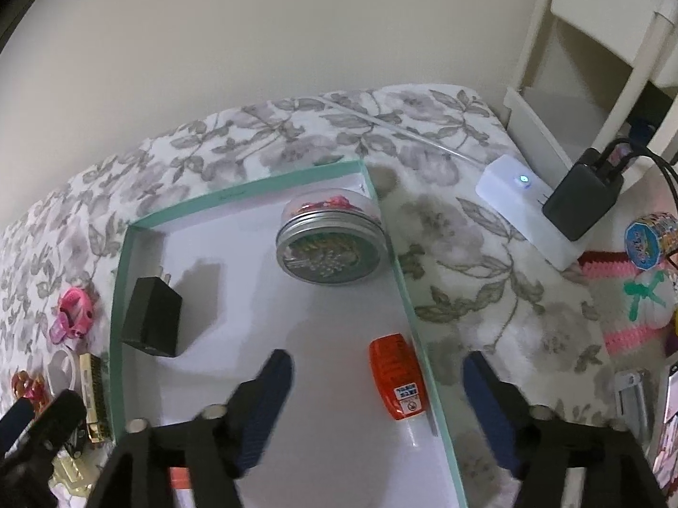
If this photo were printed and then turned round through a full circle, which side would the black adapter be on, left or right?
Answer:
Right.
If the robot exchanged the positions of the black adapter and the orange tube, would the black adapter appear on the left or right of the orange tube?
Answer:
Left.
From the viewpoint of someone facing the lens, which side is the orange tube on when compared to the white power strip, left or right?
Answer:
Right.
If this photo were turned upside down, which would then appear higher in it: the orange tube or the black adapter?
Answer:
The orange tube.
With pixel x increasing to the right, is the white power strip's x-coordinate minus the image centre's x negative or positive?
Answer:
Positive.
